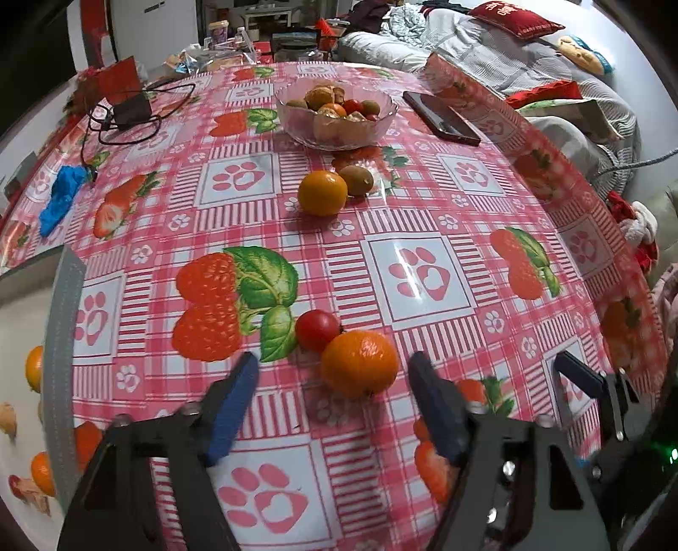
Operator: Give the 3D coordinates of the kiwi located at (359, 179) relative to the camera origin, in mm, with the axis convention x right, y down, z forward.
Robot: [21, -85, 188]
